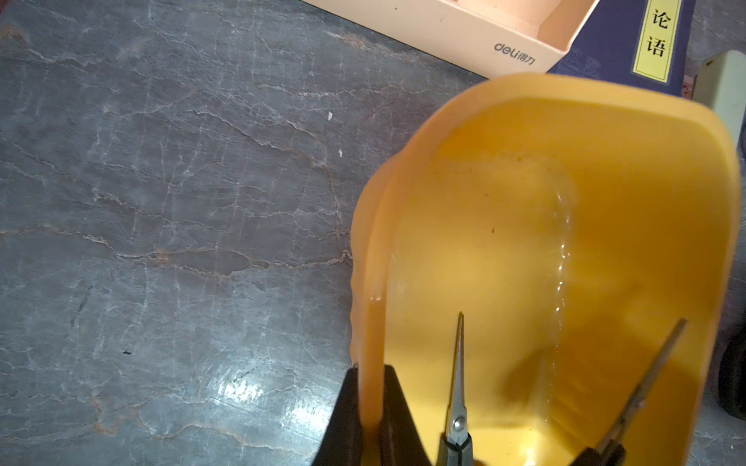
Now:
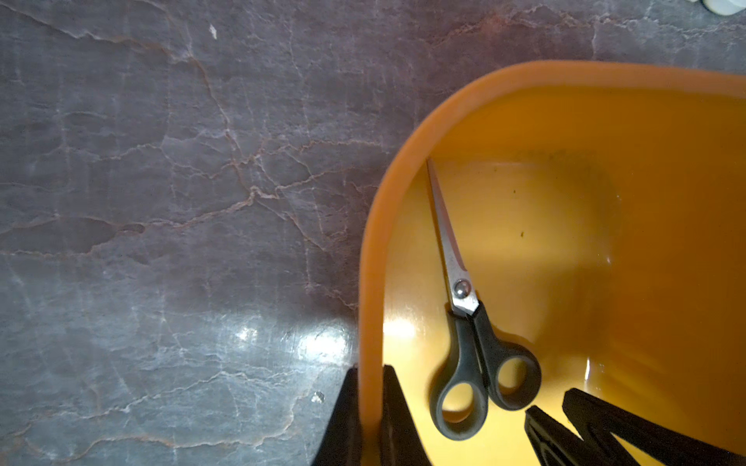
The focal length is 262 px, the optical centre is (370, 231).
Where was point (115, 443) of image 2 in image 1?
[201, 430]
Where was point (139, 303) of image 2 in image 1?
[250, 318]
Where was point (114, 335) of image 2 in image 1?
[226, 339]
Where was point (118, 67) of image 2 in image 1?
[280, 164]
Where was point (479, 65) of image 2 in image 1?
hidden
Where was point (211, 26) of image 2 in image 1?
[340, 149]
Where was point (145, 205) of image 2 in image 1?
[273, 250]
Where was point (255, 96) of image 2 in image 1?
[358, 193]
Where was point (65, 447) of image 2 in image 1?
[164, 425]
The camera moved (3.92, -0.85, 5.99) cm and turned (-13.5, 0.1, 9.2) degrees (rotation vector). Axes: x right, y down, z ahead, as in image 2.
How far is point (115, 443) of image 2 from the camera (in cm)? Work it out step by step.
Same point in image 1: (201, 430)
Lens distortion: small, but non-square pixels can throw off triangulation
Depth by eye ≈ 13.5 cm
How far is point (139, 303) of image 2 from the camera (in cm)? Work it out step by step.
Same point in image 1: (250, 318)
Lens distortion: small
Corrected for the turn = (250, 318) rotated by (13.5, -0.1, -9.2) degrees = (266, 270)
Shift in x = 266 - 139 = 127 px
Pixels from centre = 266 - 370 = -104 px
Depth = (focal length * move right - pixels from centre * move ahead) / shift = (262 * 3.92 - (-104) * 5.99) / 127 = (1027.04 - (-622.96)) / 127 = 1650 / 127 = 13.0 cm
